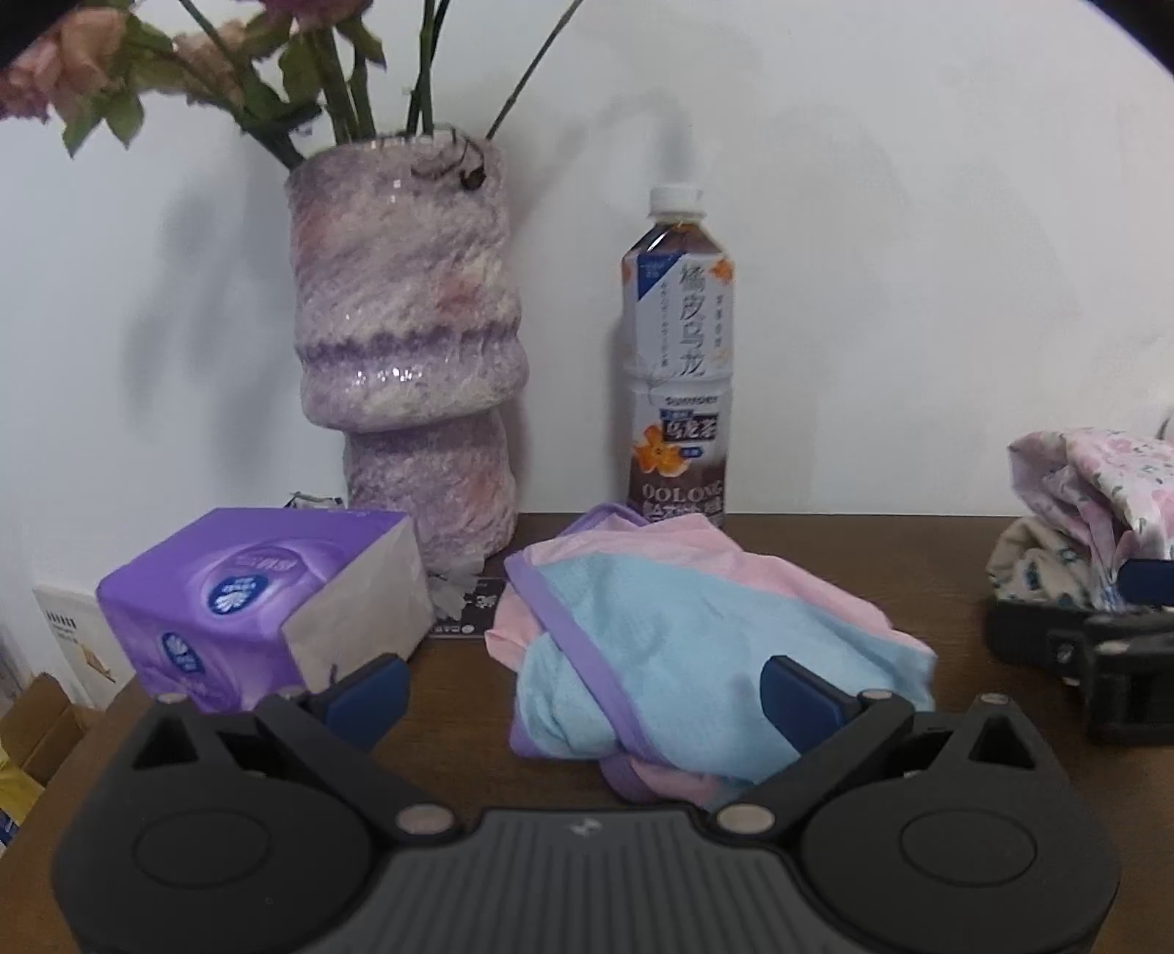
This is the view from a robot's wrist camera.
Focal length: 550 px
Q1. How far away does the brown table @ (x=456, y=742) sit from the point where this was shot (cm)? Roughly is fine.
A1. 20

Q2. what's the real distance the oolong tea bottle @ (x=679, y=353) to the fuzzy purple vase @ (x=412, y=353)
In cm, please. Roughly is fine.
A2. 14

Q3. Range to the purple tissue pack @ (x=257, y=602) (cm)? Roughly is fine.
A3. 16

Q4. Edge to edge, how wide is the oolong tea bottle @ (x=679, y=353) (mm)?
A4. 61

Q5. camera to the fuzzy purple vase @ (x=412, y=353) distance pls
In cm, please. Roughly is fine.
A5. 24

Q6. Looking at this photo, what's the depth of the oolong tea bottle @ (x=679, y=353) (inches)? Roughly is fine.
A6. 11

